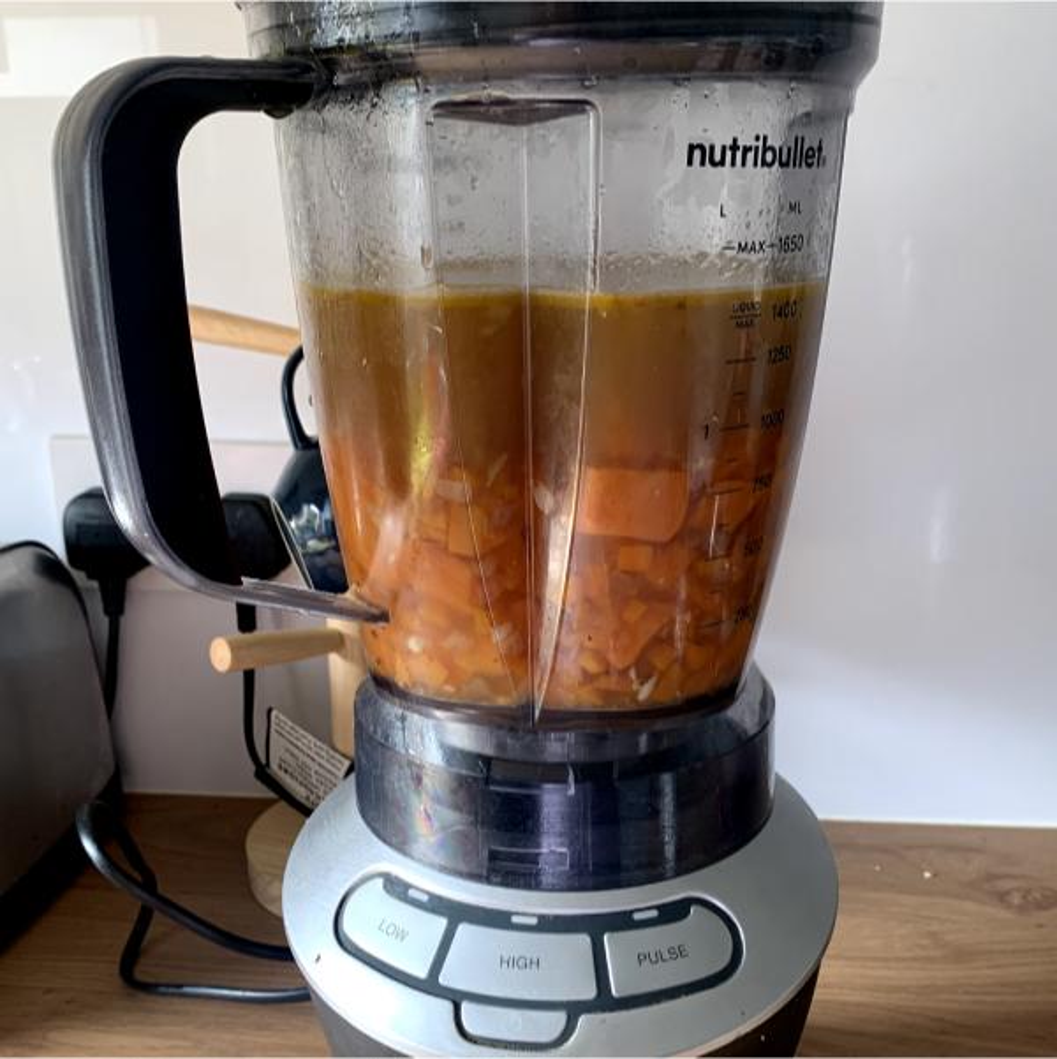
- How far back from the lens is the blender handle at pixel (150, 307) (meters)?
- about 0.543m
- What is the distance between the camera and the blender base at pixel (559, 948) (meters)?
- about 0.577m
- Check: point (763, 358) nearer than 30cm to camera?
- no
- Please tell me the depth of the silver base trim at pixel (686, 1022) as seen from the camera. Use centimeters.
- about 56.9cm
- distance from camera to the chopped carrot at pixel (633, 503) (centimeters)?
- about 57.9cm
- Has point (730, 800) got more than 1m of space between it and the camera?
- no
